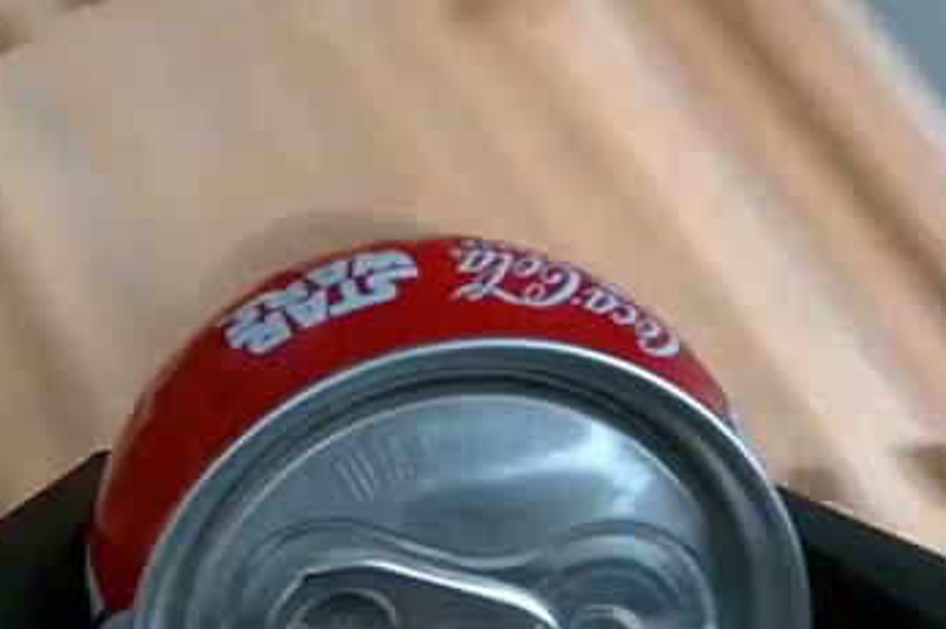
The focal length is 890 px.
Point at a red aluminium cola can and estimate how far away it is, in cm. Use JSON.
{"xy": [453, 570], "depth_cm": 6.9}
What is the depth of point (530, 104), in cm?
21.6
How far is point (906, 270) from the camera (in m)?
0.204
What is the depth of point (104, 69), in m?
0.224
